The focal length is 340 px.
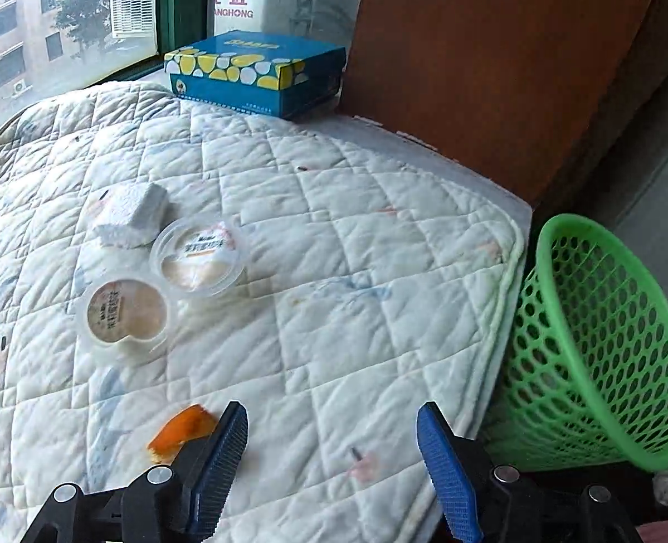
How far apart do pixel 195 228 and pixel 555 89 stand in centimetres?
38.6

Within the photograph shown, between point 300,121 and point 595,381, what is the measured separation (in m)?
0.532

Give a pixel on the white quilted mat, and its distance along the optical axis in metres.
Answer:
(359, 221), 0.308 metres

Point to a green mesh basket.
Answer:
[576,227]

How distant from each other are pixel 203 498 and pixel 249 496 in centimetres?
12.3

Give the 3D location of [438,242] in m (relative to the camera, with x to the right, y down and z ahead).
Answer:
(0.096, -0.028, 0.307)

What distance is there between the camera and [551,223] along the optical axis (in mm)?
275

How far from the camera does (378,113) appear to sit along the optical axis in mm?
428

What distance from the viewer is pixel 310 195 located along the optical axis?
32.2 centimetres

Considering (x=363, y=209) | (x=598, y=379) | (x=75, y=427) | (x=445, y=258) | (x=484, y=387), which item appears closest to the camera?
(x=75, y=427)

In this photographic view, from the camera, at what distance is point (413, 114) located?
40.3 centimetres

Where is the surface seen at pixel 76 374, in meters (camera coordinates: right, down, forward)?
(-0.183, 0.066, 0.185)

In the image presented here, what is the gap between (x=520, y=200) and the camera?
0.395 m

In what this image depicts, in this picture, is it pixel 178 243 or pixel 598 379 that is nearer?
pixel 178 243

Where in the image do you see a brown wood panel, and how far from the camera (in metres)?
(487,54), 0.301 metres

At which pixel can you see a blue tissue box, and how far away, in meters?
[258,73], 0.361 meters

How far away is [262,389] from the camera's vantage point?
0.665 ft

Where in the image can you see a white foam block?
(132, 216)

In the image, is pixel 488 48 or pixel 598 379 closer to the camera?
pixel 488 48

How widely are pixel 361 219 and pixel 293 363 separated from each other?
5.94 inches

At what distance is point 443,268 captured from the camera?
0.936 ft

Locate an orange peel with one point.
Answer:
(185, 434)

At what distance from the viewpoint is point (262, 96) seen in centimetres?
38.8
